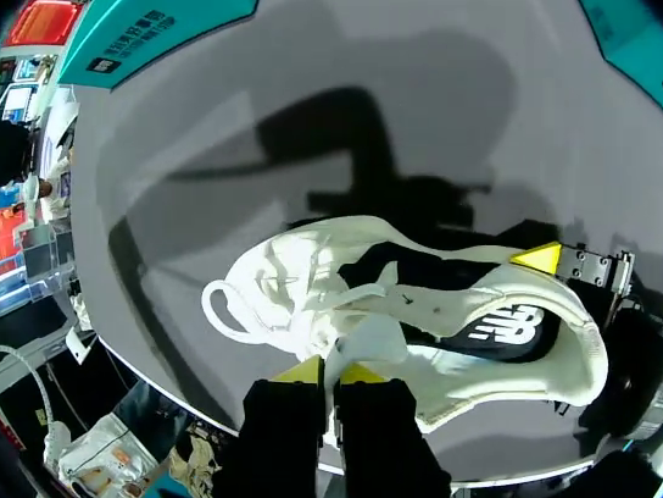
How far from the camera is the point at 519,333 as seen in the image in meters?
0.142

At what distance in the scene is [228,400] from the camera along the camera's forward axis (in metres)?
0.328

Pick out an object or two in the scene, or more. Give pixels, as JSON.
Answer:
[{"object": "tongue", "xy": [368, 338]}]

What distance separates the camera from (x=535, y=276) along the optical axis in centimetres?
12.0

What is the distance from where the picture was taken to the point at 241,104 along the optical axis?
0.221 metres

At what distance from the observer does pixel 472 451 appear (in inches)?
8.90

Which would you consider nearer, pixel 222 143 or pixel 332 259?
pixel 332 259

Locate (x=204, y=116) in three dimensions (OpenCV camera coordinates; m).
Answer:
(-0.143, -0.149, 0.237)

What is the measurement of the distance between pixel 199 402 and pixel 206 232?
325 millimetres

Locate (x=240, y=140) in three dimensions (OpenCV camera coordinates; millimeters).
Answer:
(-90, -107, 229)

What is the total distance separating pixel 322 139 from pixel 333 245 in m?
0.097

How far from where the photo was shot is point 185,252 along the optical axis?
0.921 ft

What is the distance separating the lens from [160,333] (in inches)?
13.60

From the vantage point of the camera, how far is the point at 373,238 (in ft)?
0.608

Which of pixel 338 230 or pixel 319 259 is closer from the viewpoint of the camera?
pixel 319 259

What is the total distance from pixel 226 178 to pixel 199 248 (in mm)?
89

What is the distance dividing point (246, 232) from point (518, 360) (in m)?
0.265

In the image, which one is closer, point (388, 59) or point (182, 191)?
point (388, 59)
